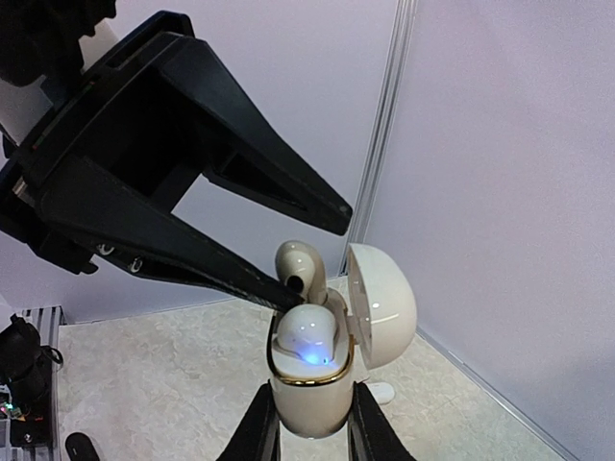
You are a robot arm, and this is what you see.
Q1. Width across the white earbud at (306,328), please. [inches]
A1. 0.6 in

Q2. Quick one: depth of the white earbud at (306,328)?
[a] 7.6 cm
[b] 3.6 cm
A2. [a] 7.6 cm

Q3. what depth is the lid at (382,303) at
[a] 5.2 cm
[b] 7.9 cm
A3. [b] 7.9 cm

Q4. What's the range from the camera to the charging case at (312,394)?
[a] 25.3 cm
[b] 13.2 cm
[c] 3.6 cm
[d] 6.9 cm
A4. [d] 6.9 cm

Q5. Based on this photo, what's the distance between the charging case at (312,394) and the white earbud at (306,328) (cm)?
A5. 1.6 cm

